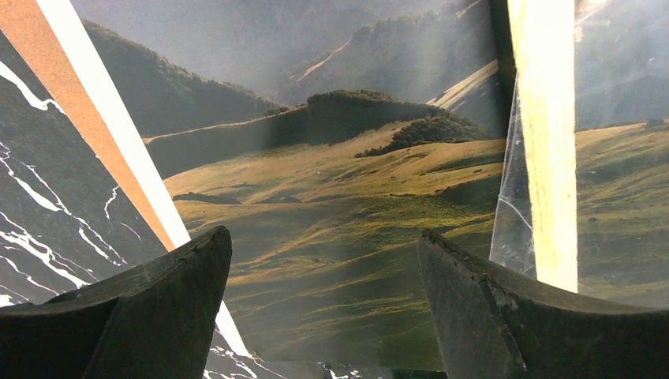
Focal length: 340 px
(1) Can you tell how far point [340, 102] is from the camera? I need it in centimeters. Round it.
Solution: 13cm.
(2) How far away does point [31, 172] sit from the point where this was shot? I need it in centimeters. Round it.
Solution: 19cm, roughly.
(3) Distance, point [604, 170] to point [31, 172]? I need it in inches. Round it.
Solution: The distance is about 11in.
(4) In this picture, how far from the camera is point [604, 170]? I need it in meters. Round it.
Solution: Somewhere near 0.13m.
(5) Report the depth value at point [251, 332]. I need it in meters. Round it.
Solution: 0.24m from the camera.
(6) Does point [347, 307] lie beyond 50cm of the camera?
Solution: nope
